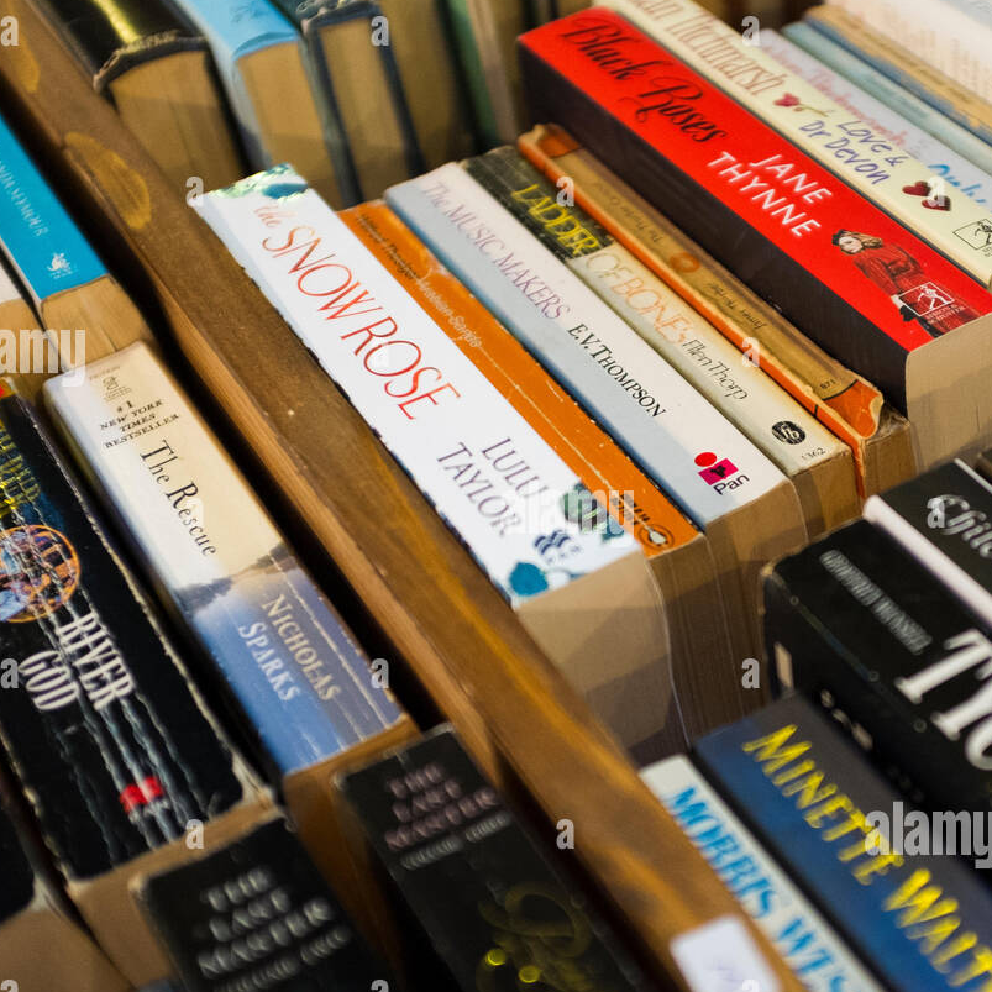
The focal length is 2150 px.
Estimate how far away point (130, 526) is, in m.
0.587
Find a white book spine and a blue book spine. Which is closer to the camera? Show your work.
White book spine: pixel (415, 388), depth ≈ 59.1 cm
Blue book spine: pixel (898, 891), depth ≈ 50.7 cm
Depths: 50.7 < 59.1
Closer: blue book spine
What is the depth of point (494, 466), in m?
0.571
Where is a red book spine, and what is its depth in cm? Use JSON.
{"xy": [749, 195], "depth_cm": 63.2}
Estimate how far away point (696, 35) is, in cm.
69.7
